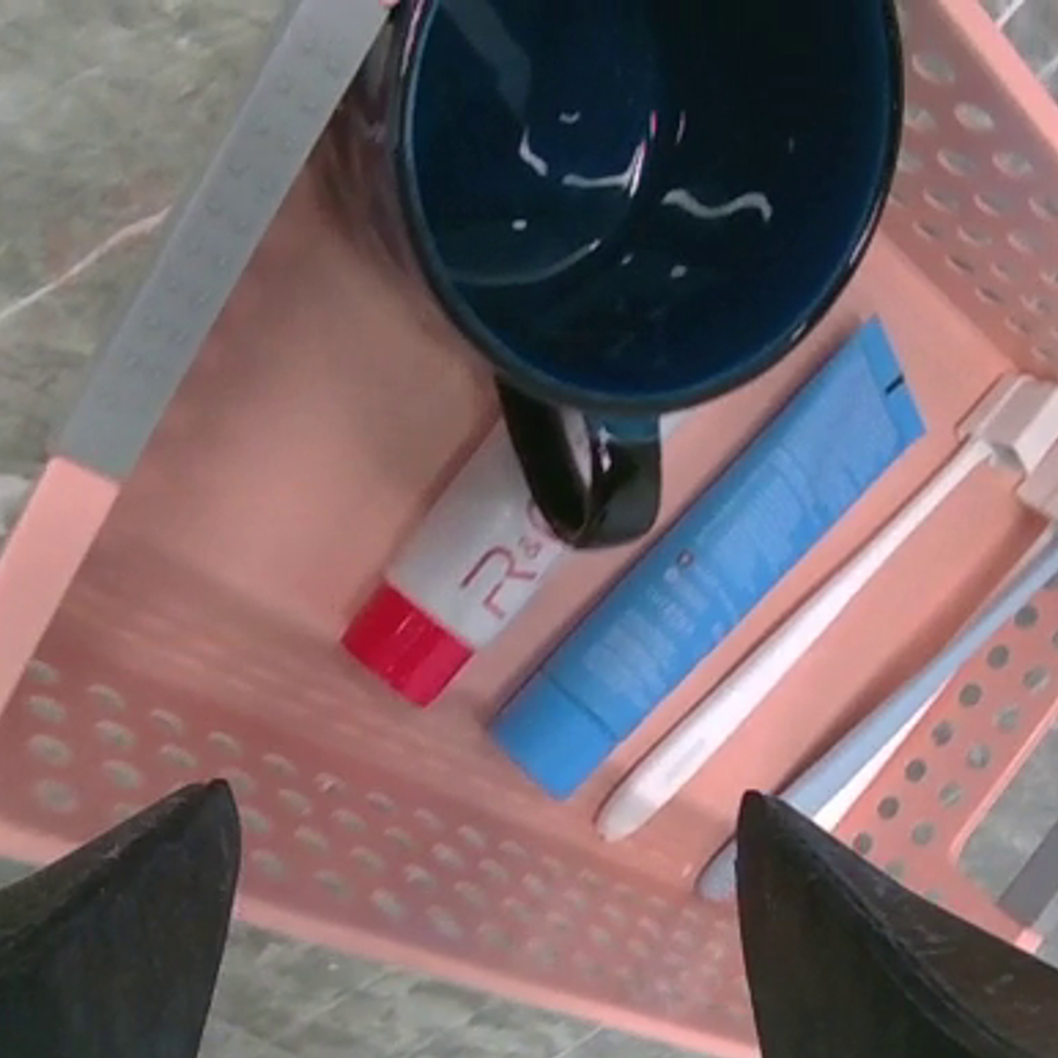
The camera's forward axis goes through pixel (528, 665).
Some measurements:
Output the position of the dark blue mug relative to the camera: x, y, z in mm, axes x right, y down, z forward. (19, -110, 255)
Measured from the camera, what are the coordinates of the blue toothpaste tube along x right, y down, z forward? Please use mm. (84, -63, 317)
